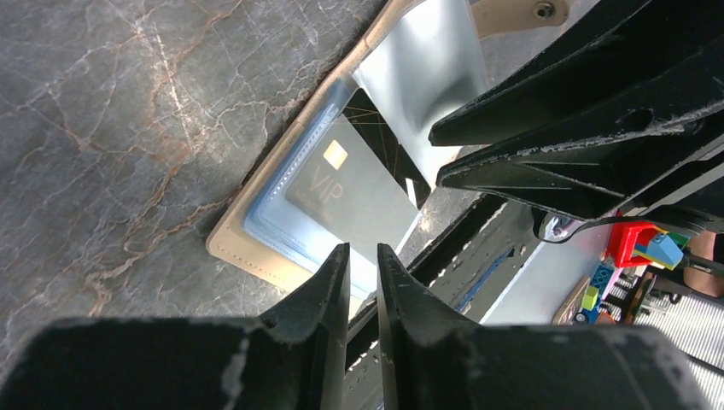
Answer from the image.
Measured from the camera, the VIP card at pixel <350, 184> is 16.3 centimetres away.
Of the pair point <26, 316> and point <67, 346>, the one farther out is point <26, 316>.
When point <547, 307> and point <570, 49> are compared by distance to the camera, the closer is point <570, 49>.
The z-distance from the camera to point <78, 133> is 9.8 centimetres.
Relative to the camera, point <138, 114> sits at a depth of 10.7 centimetres.
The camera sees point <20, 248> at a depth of 9.8 centimetres.
